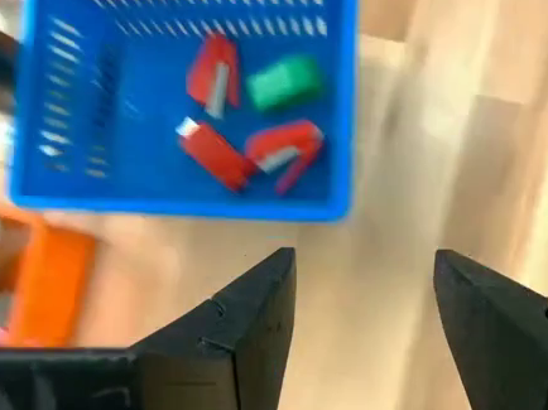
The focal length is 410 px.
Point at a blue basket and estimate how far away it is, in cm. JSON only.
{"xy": [118, 25], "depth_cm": 22.4}
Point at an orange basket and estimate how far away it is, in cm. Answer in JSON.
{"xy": [44, 278], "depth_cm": 19.4}
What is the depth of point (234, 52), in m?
0.226
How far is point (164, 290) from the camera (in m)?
0.229
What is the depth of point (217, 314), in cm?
6.9
